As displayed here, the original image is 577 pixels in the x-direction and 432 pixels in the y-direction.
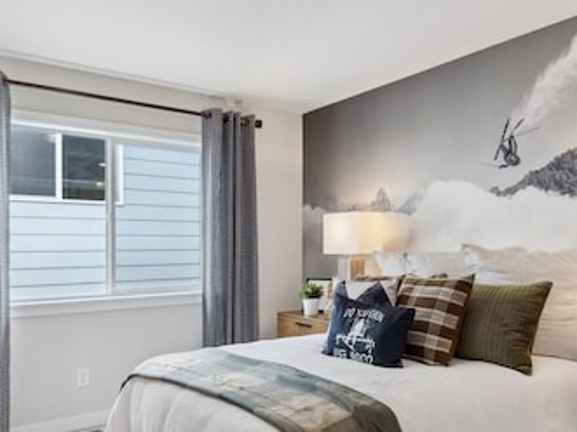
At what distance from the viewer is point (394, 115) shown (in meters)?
3.82

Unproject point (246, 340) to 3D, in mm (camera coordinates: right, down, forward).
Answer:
(-325, 1008, 4186)

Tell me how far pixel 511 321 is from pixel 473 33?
1.68 meters

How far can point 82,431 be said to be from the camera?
11.9 ft

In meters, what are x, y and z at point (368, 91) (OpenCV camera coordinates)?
(0.64, -0.97, 4.06)

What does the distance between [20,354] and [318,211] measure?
8.10ft

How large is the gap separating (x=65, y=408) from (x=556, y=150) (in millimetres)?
3536

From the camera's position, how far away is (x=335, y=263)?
435cm

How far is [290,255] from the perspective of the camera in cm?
464

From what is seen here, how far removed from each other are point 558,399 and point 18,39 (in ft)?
11.3

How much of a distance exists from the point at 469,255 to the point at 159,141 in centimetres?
249

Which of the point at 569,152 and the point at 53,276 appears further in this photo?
the point at 53,276

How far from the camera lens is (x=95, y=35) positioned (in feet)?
10.3

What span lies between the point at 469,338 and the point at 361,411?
2.87ft

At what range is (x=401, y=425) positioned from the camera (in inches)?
66.5

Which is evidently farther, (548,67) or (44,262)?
(44,262)

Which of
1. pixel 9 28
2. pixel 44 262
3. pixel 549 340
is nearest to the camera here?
pixel 549 340

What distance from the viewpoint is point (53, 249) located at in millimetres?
3761

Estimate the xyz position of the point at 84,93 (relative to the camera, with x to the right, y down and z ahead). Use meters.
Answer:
(-1.40, -0.85, 3.77)

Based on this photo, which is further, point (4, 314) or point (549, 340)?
point (4, 314)

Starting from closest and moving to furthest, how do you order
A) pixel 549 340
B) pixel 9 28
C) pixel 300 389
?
pixel 300 389, pixel 549 340, pixel 9 28

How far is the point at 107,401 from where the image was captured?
3.79 meters

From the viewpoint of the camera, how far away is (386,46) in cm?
317
